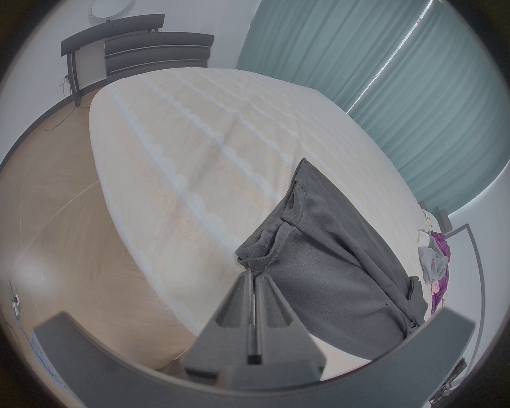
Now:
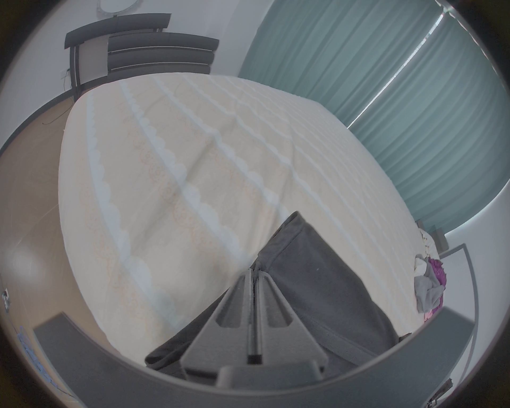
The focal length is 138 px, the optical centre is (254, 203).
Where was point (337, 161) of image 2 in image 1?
[337, 138]
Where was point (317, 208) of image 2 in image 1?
[324, 170]
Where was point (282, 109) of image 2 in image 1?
[285, 96]
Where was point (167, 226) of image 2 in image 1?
[215, 172]
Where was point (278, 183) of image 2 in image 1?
[291, 150]
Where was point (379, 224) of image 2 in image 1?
[379, 193]
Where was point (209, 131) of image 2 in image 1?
[232, 112]
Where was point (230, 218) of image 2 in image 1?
[260, 169]
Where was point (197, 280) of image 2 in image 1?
[242, 209]
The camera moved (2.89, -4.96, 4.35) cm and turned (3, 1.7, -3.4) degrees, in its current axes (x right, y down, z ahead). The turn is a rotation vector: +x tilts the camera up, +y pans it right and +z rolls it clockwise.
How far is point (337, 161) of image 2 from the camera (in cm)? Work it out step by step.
In image 1: (337, 138)
Lens distortion: too large to triangulate
Depth by eye ≈ 35.0 cm
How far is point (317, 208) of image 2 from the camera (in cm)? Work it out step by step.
In image 1: (324, 170)
Lens distortion: too large to triangulate
Depth by eye ≈ 20.1 cm
